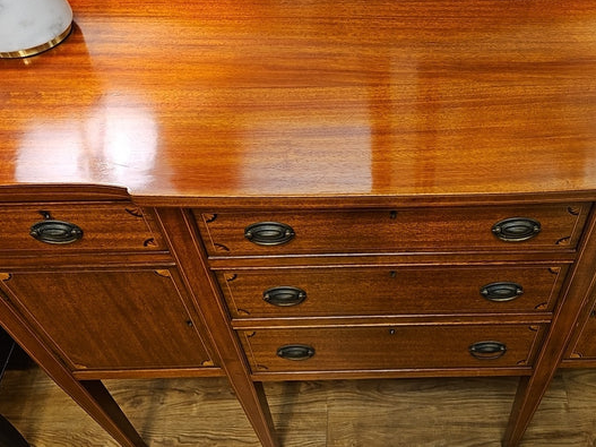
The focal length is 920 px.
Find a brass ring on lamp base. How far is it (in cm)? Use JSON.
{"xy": [33, 50], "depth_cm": 162.1}
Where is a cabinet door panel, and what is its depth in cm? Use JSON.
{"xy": [110, 317], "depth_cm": 173.3}
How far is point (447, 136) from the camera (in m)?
1.486
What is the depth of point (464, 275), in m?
1.680
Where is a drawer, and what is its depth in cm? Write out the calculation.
Location: (389, 231)
Edge pixels: (203, 234), (582, 224)
Apparent span = sqrt((582 - 203)**2 + (234 - 224)**2) = 379 px
Actual span ~ 64.5 cm
Distance = focal length * actual span / apparent span = 920 * 64.5 / 379 = 156.6 cm
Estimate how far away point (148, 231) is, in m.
1.541
